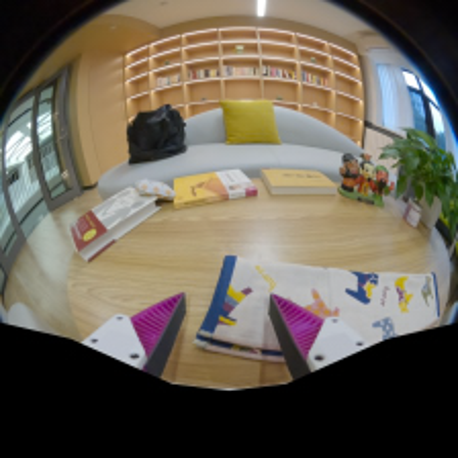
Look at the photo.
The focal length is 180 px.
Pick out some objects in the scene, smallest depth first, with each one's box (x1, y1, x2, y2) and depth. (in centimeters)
1. folded printed cloth: [194, 256, 440, 358], 16.7 cm
2. thick red white book: [70, 188, 159, 262], 29.6 cm
3. white patterned pouch: [135, 178, 176, 200], 38.3 cm
4. colorful cartoon figurine: [339, 153, 360, 192], 39.5 cm
5. colorful cartoon figurine: [356, 153, 374, 196], 40.6 cm
6. closed yellow book: [174, 170, 258, 209], 43.1 cm
7. closed yellow book: [262, 170, 337, 194], 45.0 cm
8. black bag: [127, 104, 186, 164], 82.4 cm
9. yellow pillow: [221, 100, 282, 145], 110.2 cm
10. light gray sofa: [98, 106, 362, 198], 123.0 cm

